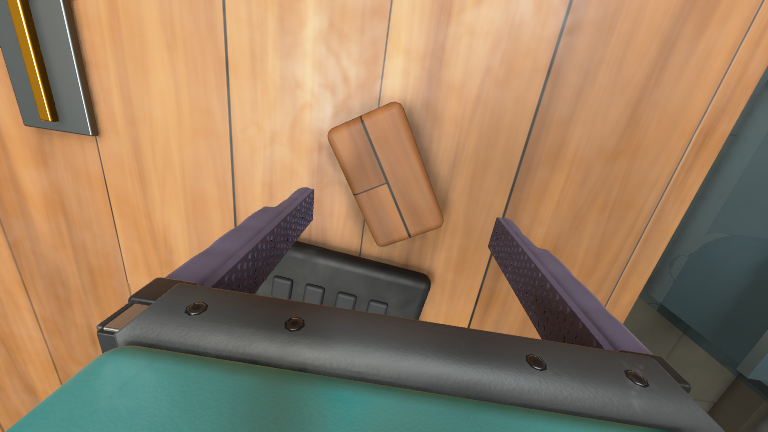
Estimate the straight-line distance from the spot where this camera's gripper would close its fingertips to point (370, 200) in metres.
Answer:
0.061

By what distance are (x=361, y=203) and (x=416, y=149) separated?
68mm

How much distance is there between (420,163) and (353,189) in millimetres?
63

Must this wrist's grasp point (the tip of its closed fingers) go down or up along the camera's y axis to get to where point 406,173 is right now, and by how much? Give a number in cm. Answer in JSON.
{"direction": "up", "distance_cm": 3.8}

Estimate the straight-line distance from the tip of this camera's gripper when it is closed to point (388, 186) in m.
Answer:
0.056

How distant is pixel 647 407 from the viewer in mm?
62

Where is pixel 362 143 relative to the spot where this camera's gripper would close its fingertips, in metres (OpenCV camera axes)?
(-0.031, -0.062, 0.036)

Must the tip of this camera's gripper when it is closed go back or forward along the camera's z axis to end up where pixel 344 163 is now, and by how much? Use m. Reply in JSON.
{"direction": "forward", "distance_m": 0.043}

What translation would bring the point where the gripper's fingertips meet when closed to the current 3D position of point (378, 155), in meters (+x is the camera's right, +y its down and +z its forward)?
(-0.018, -0.053, 0.039)

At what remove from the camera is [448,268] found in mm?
321

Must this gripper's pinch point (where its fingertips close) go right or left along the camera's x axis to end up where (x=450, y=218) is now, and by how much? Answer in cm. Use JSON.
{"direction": "right", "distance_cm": 5.5}

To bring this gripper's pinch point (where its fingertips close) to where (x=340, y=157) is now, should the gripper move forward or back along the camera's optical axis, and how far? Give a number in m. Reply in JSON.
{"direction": "forward", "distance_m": 0.042}

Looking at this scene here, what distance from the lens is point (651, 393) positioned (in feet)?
0.215

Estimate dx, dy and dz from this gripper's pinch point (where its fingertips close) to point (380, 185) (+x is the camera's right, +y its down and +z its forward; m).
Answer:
(-0.016, -0.028, 0.048)

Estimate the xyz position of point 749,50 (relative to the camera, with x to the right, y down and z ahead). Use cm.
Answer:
(29.2, -13.2, 23.2)

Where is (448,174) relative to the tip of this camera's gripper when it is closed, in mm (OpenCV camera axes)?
(50, -42, 76)

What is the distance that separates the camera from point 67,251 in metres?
0.346

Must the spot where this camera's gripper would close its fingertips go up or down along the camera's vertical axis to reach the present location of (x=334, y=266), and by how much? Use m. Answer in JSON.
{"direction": "down", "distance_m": 0.051}

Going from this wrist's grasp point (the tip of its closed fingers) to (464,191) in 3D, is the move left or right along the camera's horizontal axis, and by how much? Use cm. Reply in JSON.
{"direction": "right", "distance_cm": 6.7}

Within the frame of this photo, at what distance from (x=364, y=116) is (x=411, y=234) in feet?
0.369
